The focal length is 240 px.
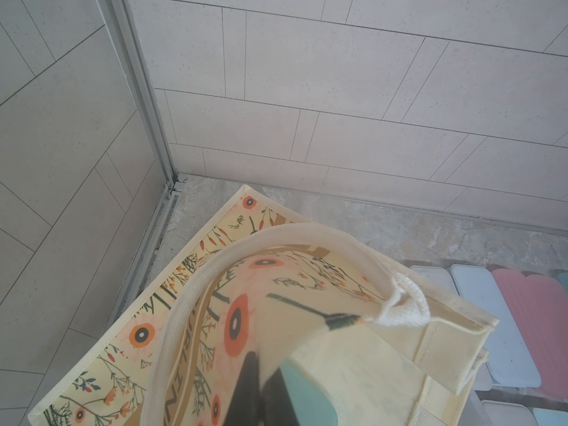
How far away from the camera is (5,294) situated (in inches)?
9.25

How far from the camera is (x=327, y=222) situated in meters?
0.569

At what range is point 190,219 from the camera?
51.4 cm

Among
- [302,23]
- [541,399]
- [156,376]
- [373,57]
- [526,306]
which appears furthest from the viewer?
[526,306]

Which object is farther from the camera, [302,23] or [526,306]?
[526,306]

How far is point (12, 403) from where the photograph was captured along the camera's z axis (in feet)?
0.818

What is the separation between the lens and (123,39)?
0.361m

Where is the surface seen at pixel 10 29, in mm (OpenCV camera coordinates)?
(-279, -177, 224)

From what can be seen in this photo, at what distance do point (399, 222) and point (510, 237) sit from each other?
0.909 feet

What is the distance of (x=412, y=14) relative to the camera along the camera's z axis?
0.362 metres

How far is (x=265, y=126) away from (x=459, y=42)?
319 millimetres

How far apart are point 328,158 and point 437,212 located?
324mm

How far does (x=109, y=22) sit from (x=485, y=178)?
766 millimetres

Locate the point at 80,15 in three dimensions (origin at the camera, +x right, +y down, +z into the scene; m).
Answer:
(-0.272, -0.247, 0.303)

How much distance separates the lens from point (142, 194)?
486 millimetres

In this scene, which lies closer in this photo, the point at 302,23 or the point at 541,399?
the point at 302,23

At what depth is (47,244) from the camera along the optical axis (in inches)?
11.08
